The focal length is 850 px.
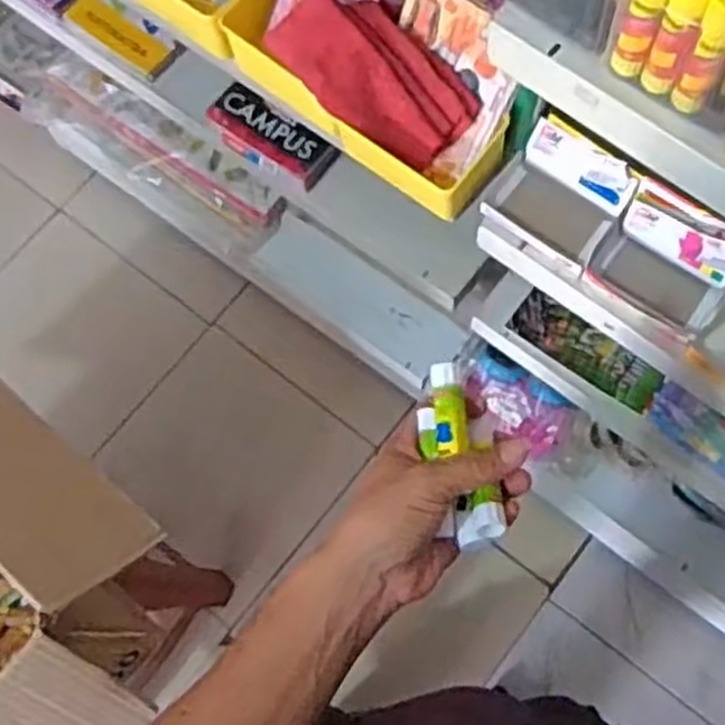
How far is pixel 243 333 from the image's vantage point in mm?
1608

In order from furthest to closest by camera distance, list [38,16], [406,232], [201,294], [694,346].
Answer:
[201,294] → [38,16] → [406,232] → [694,346]

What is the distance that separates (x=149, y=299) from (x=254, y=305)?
0.191 m

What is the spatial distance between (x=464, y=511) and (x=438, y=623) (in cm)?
98.9

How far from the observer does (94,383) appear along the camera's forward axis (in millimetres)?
1629

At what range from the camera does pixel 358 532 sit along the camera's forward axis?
19.36 inches

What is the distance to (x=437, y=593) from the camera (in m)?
1.462

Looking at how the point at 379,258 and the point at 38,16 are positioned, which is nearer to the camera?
the point at 379,258

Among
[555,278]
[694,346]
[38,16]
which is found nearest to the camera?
[694,346]

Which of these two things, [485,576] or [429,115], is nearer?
[429,115]

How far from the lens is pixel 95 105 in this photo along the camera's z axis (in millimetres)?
1552

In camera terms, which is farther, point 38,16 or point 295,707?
point 38,16

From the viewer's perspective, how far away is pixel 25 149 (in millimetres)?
1839

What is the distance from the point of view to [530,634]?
1421 mm

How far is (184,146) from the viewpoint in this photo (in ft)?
5.045

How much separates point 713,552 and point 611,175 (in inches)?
27.55

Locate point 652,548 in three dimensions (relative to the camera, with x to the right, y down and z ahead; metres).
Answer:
(0.455, 0.292, 1.276)

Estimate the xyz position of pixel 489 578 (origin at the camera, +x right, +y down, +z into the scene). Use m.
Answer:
(0.223, 0.379, 1.451)

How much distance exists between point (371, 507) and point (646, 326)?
1.544 feet

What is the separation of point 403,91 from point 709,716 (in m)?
1.122

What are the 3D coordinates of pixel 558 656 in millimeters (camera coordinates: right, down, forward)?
(336, 503, 1402)

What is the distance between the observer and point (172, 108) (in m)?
1.287

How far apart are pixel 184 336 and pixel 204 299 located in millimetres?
78
